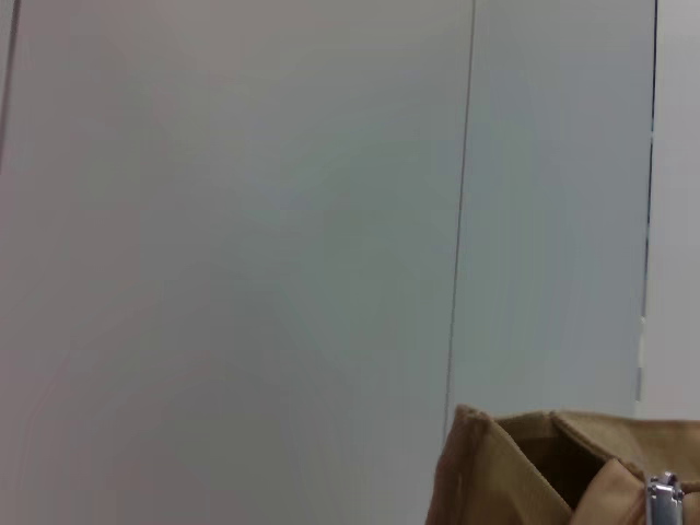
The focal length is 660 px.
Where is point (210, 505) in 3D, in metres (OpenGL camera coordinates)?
(-0.085, -0.155, -0.432)

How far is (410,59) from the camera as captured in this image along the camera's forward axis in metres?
0.547

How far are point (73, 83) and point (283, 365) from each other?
224 millimetres

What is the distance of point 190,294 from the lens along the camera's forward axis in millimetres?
418

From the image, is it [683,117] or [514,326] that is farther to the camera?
[683,117]

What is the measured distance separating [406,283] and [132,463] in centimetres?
25.6

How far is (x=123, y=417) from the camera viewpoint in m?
0.392

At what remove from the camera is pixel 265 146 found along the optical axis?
0.453 metres

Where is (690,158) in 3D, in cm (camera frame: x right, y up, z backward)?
(43.6, 13.5, -84.4)

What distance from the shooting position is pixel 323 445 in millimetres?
496

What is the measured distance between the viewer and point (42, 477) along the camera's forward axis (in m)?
0.364

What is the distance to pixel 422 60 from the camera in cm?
55.8

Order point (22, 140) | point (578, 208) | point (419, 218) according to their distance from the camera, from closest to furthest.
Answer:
point (22, 140) < point (419, 218) < point (578, 208)

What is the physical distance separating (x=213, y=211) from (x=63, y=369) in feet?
0.424

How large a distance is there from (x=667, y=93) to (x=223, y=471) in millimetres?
736

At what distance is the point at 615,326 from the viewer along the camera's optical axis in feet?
2.680

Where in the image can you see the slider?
(664, 500)

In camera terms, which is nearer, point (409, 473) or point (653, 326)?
point (409, 473)
